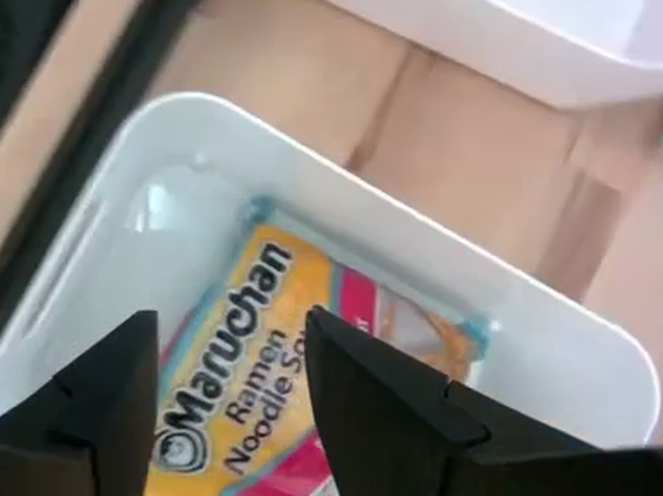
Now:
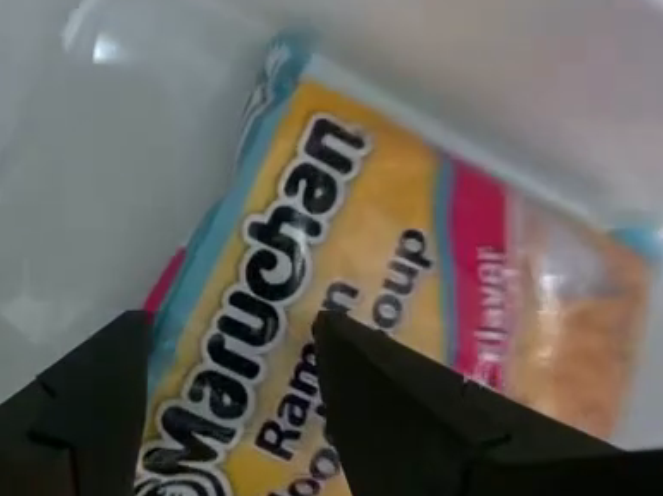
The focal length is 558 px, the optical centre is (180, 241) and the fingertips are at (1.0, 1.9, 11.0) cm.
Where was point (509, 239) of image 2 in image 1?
[377, 314]
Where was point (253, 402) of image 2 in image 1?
[225, 391]
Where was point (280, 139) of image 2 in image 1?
[247, 252]
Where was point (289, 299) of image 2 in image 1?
[248, 336]
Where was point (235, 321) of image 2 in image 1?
[218, 345]
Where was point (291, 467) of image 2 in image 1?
[244, 430]
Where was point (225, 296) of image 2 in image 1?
[214, 331]
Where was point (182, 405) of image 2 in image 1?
[186, 390]
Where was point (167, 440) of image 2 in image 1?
[177, 408]
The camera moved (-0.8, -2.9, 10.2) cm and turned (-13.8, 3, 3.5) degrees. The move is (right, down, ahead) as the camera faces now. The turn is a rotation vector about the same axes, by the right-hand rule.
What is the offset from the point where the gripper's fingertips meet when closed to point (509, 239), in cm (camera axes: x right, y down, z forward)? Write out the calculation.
Match in image 1: (377, 314)
Lens distortion: small
Without the rotation = (377, 314) rotated by (13.8, -3, -3.5) degrees = (345, 168)
Disparity in x = 345 - 509 = -164 px
Pixels from centre = 345 - 180 = 165 px
Depth = (focal length * move right - pixels from centre * move ahead) / disparity = (558 * (-0.8) - 165 * 10.2) / (-164) = (-446.4 - 1683) / (-164) = -2129.4 / (-164) = 13.0 cm
Right of the camera = (x - centre x) * depth / focal length = (509 - 180) * 13.0 / 558 = 7.7 cm
Down from the camera = (y - centre y) * depth / focal length = (239 - 241) * 13.0 / 558 = 0.0 cm
Offset = (right, down, depth) - fingertips = (7.7, 0.0, 13.0) - (1.0, 1.9, 11.0) = (6.7, -1.9, 2.0) cm
Between the fingers? no
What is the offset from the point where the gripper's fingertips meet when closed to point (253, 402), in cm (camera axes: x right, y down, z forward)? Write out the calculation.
Match in image 1: (225, 391)
Lens distortion: small
Without the rotation = (225, 391) rotated by (13.8, -3, -3.5) degrees = (199, 251)
Disparity in y = 251 - 402 = -151 px
Pixels from centre = 251 - 241 = 10 px
Depth = (focal length * move down - pixels from centre * move ahead) / disparity = (558 * (-2.9) - 10 * 10.2) / (-151) = (-1618.2 - 102) / (-151) = -1720.2 / (-151) = 11.4 cm
Right of the camera = (x - centre x) * depth / focal length = (253 - 180) * 11.4 / 558 = 1.5 cm
Down from the camera = (y - centre y) * depth / focal length = (402 - 241) * 11.4 / 558 = 3.3 cm
Offset = (right, down, depth) - fingertips = (1.5, 3.3, 11.4) - (1.0, 1.9, 11.0) = (0.5, 1.4, 0.4) cm
Between the fingers? maybe
